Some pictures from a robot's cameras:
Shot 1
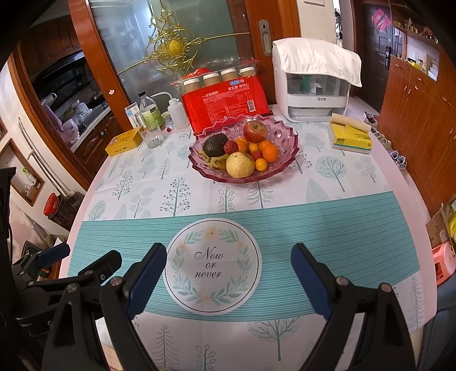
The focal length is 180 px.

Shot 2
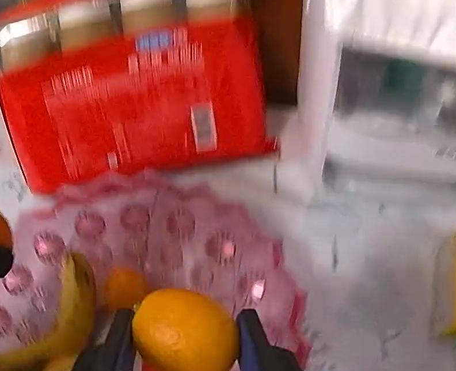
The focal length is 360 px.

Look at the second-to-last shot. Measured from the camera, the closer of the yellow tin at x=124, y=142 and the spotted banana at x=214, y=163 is the spotted banana.
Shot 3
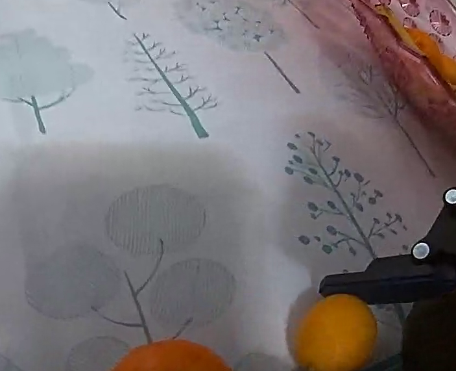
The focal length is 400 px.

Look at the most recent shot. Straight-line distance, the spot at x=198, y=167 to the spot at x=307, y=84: 12 centimeters.
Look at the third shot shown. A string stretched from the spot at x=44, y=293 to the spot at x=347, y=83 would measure 25 centimeters.
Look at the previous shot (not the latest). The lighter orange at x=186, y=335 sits 10 centimeters from the camera.
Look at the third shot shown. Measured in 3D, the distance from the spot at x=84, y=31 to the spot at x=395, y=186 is 21 centimeters.
